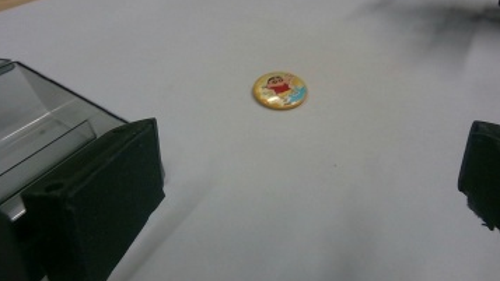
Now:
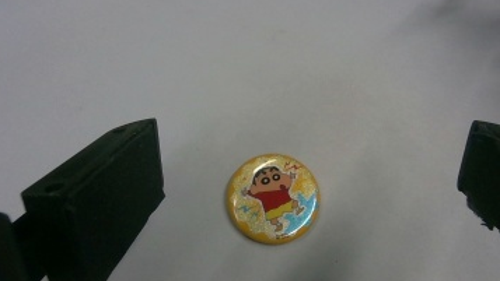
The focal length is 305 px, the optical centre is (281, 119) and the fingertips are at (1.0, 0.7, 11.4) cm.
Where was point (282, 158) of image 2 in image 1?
[282, 72]
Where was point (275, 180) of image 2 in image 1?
[280, 81]
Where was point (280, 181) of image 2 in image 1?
[283, 81]
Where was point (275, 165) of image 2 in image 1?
[279, 75]
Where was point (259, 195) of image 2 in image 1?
[272, 87]
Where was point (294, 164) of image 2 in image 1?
[290, 74]
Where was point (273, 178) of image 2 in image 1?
[279, 80]
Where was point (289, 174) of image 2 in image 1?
[288, 79]
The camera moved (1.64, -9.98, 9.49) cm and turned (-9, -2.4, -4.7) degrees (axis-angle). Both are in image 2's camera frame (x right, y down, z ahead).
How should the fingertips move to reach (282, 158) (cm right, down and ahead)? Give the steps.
Same point in image 1: (282, 72)
Lens distortion: small
Without the rotation = (282, 72) rotated by (9, 2.4, 4.7) degrees = (301, 22)
Disparity in y = 22 − 158 = -136 px
Pixels from centre = 22 − 119 = -97 px
Depth = (focal length × move down − pixels from centre × move ahead) / disparity = (305 × (-9.98) − (-97) × 9.49) / (-136) = (-3043.9 − (-920.53)) / (-136) = -2123.37 / (-136) = 15.6 cm
Right of the camera = (x − centre x) × depth / focal length = (282 − 281) × 15.6 / 305 = 0.1 cm
Down from the camera = (y − centre y) × depth / focal length = (158 − 119) × 15.6 / 305 = 2.0 cm
Offset = (right, down, depth) − fingertips = (0.1, 2.0, 15.6) − (1.0, 0.7, 11.4) = (-0.9, 1.3, 4.2) cm
Between the fingers? no
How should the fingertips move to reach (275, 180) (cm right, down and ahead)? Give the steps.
Same point in image 1: (280, 81)
Lens distortion: small
Without the rotation = (280, 81) rotated by (9, 2.4, 4.7) degrees = (298, 32)
Disparity in y = 32 − 180 = -148 px
Pixels from centre = 32 − 119 = -87 px
Depth = (focal length × move down − pixels from centre × move ahead) / disparity = (305 × (-9.98) − (-87) × 9.49) / (-148) = (-3043.9 − (-825.63)) / (-148) = -2218.27 / (-148) = 15.0 cm
Right of the camera = (x − centre x) × depth / focal length = (275 − 281) × 15.0 / 305 = -0.3 cm
Down from the camera = (y − centre y) × depth / focal length = (180 − 119) × 15.0 / 305 = 3.0 cm
Offset = (right, down, depth) − fingertips = (-0.3, 3.0, 15.0) − (1.0, 0.7, 11.4) = (-1.3, 2.3, 3.6) cm
Between the fingers? no
